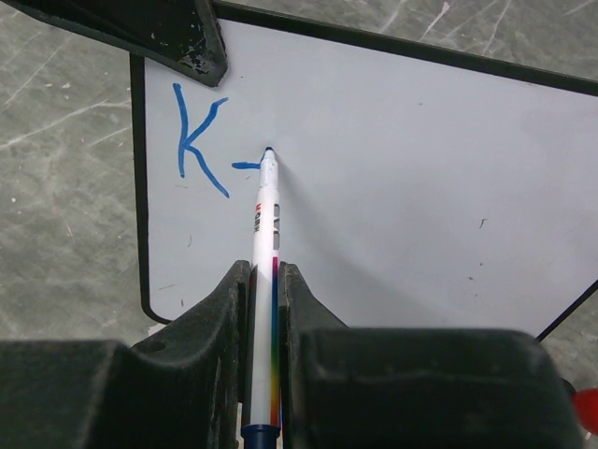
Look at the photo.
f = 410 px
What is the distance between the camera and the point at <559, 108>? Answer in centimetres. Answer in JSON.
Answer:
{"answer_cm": 18.9}
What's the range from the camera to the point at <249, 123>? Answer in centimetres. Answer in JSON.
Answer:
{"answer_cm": 18.7}
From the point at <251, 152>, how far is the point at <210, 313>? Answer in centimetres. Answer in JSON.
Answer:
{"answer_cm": 11.6}
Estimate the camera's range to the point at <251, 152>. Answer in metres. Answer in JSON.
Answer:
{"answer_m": 0.199}
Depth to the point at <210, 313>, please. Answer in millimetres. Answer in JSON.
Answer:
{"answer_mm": 97}
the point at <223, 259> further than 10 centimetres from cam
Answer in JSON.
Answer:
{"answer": true}
